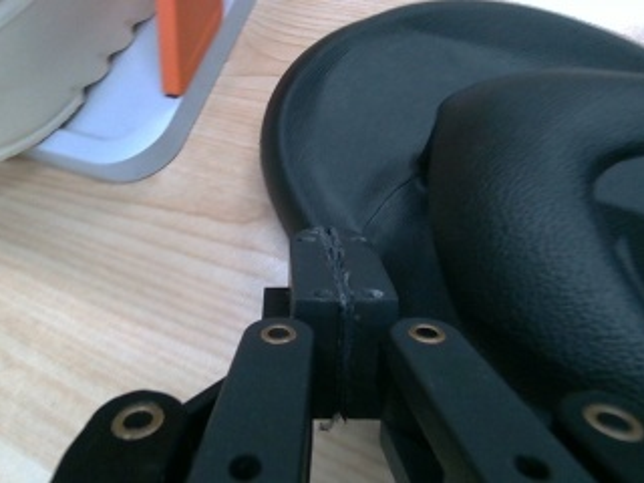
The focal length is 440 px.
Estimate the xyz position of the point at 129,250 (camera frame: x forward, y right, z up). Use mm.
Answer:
(141, -64, -3)

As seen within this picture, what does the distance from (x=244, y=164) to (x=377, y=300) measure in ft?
0.287

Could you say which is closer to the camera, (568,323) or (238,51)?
(568,323)

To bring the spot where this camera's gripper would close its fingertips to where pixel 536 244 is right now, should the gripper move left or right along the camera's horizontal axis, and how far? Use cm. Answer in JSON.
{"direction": "right", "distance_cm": 3.5}

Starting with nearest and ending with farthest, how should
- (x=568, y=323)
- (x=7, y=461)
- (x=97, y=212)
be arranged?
(x=568, y=323) < (x=7, y=461) < (x=97, y=212)

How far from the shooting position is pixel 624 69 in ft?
0.415

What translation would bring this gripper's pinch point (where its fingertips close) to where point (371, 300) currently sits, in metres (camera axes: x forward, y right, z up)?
(-0.035, 0.008, -0.004)

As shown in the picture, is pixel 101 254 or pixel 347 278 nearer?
pixel 347 278

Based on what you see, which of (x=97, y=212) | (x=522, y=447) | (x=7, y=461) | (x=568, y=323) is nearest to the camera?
(x=522, y=447)

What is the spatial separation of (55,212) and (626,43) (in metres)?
0.186

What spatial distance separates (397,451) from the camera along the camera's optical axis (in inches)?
2.83

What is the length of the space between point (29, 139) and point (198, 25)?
6.9 centimetres

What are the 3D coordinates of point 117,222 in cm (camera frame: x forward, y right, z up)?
(14.5, -7.0, 0.7)

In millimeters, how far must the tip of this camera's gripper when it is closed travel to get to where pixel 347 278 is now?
29

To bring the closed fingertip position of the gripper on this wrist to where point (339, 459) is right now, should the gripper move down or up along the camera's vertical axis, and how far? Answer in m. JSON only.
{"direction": "down", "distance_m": 0.049}

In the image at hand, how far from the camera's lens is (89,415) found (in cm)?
12.3

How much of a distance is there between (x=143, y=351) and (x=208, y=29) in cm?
10.9

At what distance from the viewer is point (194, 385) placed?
123 millimetres

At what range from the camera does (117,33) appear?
0.493ft

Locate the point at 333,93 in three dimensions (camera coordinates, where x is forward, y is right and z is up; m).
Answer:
(0.130, 0.003, 0.044)

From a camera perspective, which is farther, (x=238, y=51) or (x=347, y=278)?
(x=238, y=51)

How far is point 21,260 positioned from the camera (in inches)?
5.65

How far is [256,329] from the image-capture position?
0.239 ft

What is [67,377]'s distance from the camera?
5.01 inches

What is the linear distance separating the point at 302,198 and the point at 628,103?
0.069 m

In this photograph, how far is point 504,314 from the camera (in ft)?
0.257

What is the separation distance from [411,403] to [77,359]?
0.359 ft
